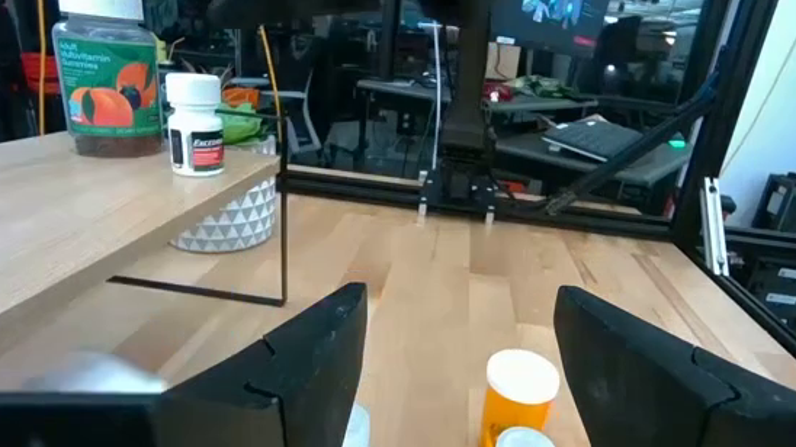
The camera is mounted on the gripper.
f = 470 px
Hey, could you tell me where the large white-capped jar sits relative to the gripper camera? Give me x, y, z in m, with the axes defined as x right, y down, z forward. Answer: (-0.221, -0.110, 0.326)
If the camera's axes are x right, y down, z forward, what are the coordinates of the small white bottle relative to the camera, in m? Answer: (-0.152, -0.070, 0.316)
